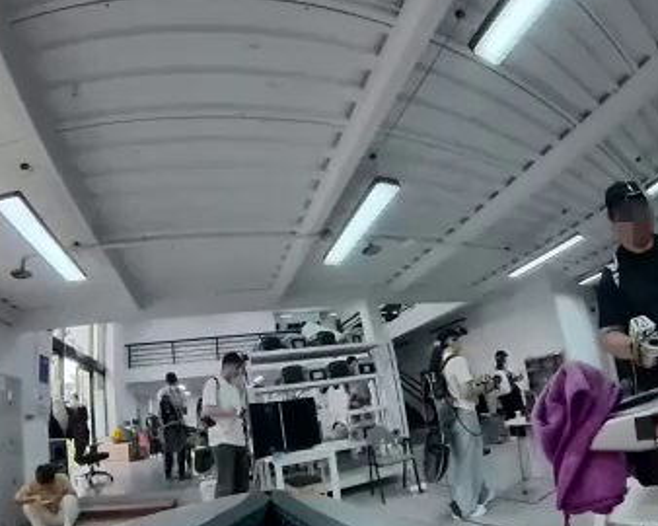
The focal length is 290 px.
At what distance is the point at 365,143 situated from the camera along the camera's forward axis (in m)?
2.07

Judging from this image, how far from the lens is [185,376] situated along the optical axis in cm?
431.1

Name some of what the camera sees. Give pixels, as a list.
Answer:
- cloth (581, 427)

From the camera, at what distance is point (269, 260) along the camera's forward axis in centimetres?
357.9

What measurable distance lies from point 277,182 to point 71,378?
4.97 m

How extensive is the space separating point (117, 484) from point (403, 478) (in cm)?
418.9

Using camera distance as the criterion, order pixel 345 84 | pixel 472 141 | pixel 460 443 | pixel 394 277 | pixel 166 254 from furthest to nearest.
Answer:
pixel 394 277 → pixel 166 254 → pixel 472 141 → pixel 460 443 → pixel 345 84

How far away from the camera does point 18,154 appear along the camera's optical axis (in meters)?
1.33

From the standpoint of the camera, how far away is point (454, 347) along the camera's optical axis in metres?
2.52

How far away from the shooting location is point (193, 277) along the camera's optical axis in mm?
3475

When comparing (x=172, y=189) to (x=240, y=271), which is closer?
(x=172, y=189)

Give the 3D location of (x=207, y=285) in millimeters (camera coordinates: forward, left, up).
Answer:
(3747, 1622, -255)

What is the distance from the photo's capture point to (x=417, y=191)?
2994mm

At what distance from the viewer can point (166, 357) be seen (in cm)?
436.8

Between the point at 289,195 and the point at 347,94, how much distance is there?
101.8 centimetres

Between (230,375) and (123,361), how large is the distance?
3.36 m

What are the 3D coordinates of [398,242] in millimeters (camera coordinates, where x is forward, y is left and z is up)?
(3417, -772, 239)

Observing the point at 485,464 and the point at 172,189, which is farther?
the point at 485,464
